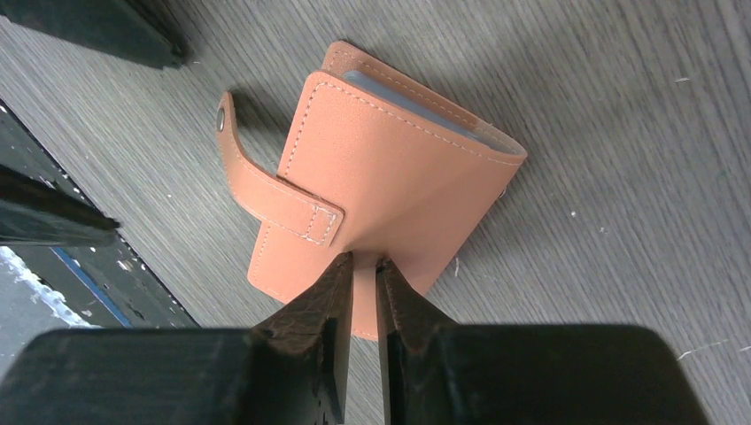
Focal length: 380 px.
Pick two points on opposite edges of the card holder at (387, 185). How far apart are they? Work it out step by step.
Actual size ≈ 10.6 cm
Edge pixels: (270, 295), (405, 76)
Size in pixels = √((405 - 270)² + (295 - 76)²) = 257 px
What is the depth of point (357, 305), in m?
0.16
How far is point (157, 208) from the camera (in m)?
0.21
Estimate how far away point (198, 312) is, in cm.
24.1
